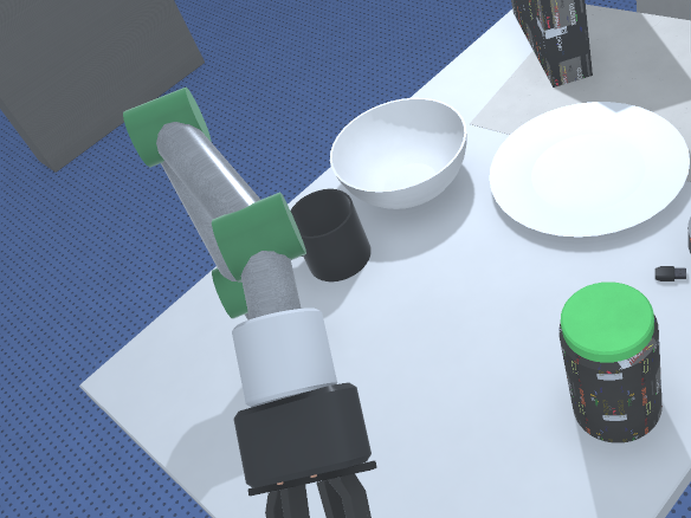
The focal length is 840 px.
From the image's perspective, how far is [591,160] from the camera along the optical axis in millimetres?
1024

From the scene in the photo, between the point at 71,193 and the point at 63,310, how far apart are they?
1.682 ft

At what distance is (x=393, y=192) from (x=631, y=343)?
0.40 meters

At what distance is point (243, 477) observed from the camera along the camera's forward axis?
0.88 metres

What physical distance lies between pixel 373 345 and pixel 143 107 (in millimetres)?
356

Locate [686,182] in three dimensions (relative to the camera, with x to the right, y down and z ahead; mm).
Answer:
(401, -90, 959)

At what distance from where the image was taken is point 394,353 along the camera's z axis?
3.026ft

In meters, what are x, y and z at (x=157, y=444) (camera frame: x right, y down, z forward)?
(-0.203, 0.201, 0.938)

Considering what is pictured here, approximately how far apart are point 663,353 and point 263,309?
1.358 feet

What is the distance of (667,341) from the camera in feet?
2.71

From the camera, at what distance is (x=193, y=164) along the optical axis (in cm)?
73.3

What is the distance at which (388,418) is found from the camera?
86.9 centimetres

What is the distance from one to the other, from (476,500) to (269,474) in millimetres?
223

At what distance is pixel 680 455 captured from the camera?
745mm

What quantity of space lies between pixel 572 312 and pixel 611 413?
0.335ft

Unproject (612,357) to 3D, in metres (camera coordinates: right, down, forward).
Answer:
(0.218, 0.081, 0.674)

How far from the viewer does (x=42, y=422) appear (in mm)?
2102

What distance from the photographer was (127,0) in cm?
274.9
